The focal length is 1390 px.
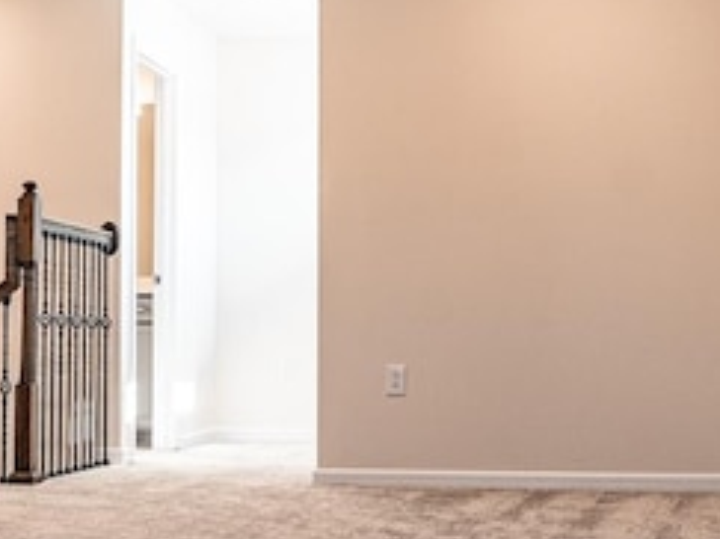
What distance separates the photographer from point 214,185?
767 centimetres

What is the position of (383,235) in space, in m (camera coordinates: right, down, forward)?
(0.09, -0.13, 5.27)

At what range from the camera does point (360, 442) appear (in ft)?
17.2

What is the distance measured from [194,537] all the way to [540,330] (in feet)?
6.36

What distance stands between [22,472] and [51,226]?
3.07 feet

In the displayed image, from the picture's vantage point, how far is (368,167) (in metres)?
5.29

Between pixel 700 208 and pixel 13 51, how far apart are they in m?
3.10

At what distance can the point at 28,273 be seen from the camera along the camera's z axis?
498 centimetres

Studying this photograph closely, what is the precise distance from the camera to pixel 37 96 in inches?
244

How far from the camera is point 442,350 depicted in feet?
17.2

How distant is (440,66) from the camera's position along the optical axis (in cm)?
525

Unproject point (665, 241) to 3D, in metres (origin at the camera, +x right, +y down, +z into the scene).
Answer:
(1.11, -0.10, 5.12)

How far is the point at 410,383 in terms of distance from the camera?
206 inches

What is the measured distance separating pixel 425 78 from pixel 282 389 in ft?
9.09

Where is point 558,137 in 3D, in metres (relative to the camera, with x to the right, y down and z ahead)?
(0.73, -0.48, 5.18)

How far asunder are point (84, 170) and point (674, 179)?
2569mm

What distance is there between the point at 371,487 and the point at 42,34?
260 cm

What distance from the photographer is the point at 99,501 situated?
4450mm
